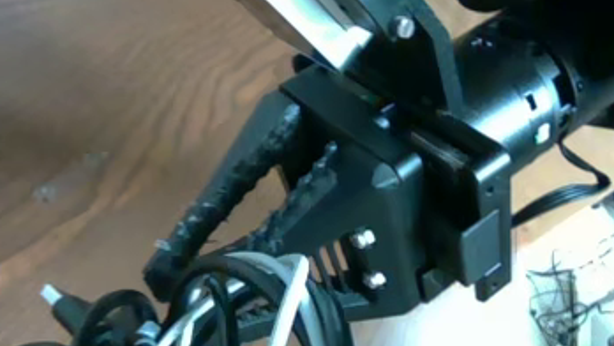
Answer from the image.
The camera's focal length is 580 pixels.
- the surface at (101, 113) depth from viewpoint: 546 mm
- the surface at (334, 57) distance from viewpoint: 158 mm
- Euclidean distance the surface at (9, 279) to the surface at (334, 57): 345 mm
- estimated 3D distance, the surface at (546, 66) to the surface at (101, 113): 439 mm
